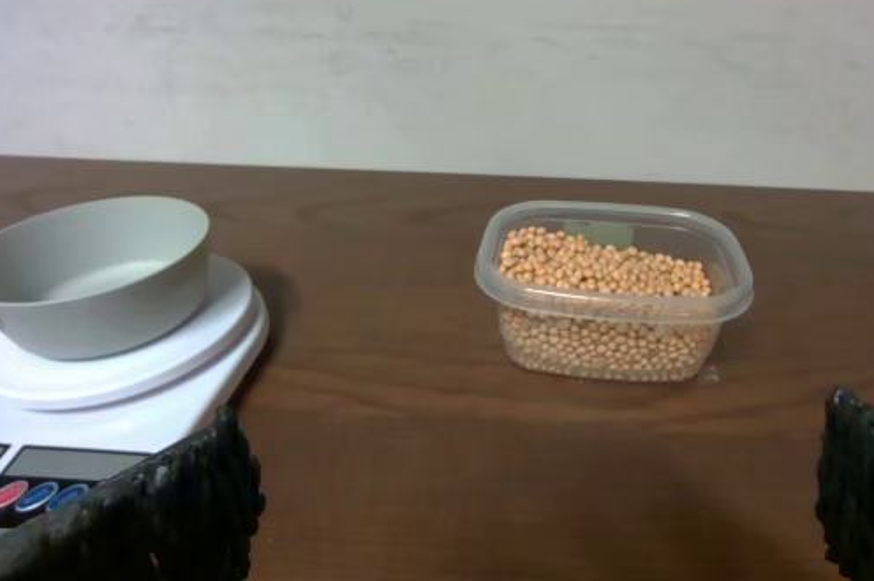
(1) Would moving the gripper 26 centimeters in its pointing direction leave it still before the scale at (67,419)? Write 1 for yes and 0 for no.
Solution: 0
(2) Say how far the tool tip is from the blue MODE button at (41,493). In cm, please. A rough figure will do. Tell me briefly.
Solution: Something like 28 centimeters.
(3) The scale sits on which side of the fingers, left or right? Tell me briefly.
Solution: Left, I think.
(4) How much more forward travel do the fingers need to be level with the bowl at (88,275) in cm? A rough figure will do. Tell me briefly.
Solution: I'd say 25 centimeters.
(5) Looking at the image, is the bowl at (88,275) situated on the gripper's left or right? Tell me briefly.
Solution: It's left for the bowl at (88,275).
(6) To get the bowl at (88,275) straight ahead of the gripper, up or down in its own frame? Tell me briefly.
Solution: It's down in the gripper's frame.
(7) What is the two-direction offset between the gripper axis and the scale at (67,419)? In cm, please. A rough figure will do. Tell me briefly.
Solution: The gripper should go 23 centimeters left and 12 centimeters down.
